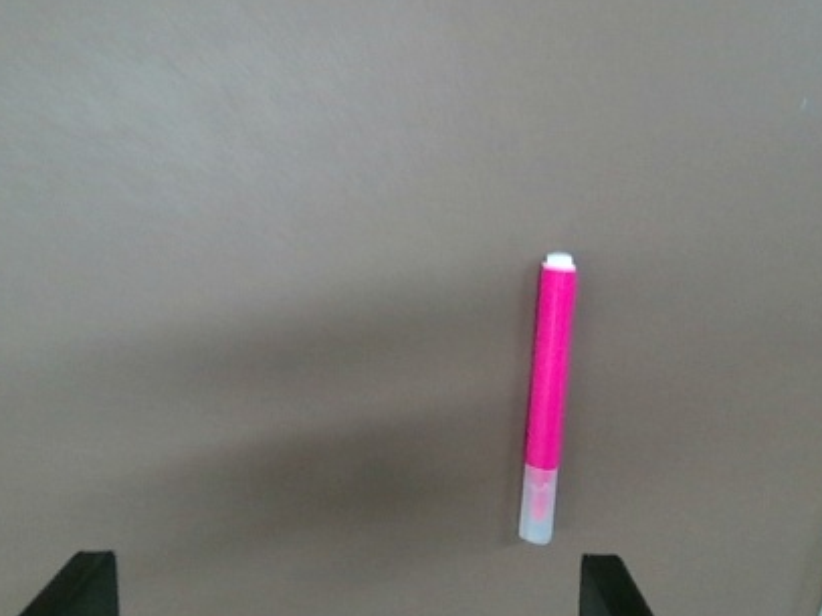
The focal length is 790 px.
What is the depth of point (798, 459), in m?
0.385
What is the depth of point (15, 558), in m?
0.335
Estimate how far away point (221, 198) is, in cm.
33.3
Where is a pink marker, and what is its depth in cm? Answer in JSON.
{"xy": [558, 291], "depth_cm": 34.4}
